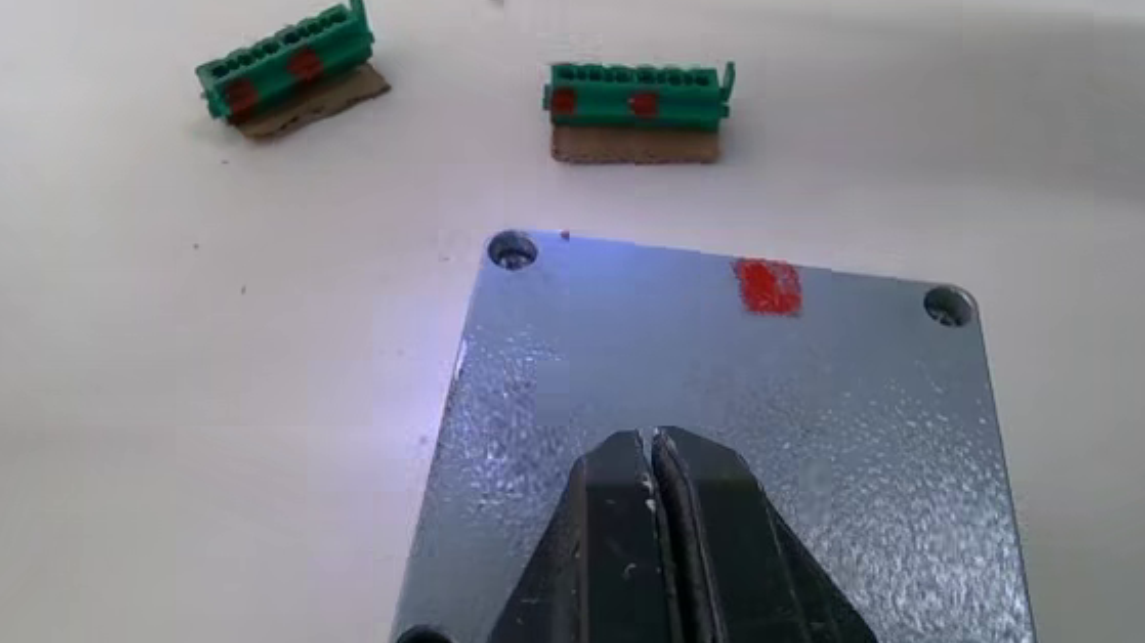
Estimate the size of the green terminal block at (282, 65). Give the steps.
Actual span ≈ 4.5 cm
Edge pixels: (207, 102), (368, 25)
Span in the image = √((368 − 207)² + (102 − 25)²) = 178 px
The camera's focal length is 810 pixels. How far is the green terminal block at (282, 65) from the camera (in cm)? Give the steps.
Depth = focal length × actual span / span in the image = 810 × 4.5 / 178 = 20.5 cm
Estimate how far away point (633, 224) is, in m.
0.193
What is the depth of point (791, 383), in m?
0.112
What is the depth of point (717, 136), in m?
0.205
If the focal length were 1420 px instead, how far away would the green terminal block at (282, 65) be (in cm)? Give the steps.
Depth = focal length × actual span / span in the image = 1420 × 4.5 / 178 = 35.9 cm
